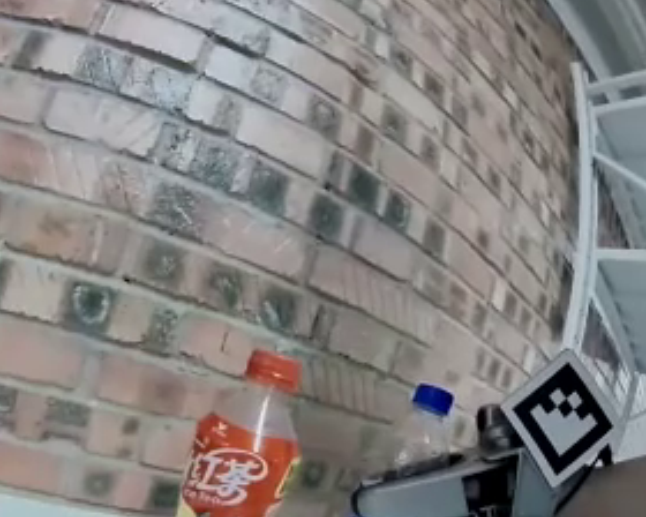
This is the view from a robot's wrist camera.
Depth of the orange bottle at [229, 478] from the viewer in millimetres? Leave out the unit.
154
distance from camera to the spot at pixel [121, 349] in millimetres? Leave out the unit.
288
farther from camera: the spot at pixel [384, 206] or the spot at pixel [100, 213]?
spot at pixel [384, 206]
The orange bottle at [229, 478] and the spot at pixel [384, 206]: distance in millimetres? Leave out the unit.
415
Not the pixel distance, the real one: how far is the spot at pixel [448, 338] from the spot at pixel [121, 349] in millimetres? Leave out the unit.
482
how far away is the spot at pixel [448, 338] from the camera in this shot
I need it in millimetres. Leave out the unit.
572
Between the spot at pixel [381, 430] and the spot at pixel [437, 222], how much farther out is the latter in millimetres? Leave out the unit.
90
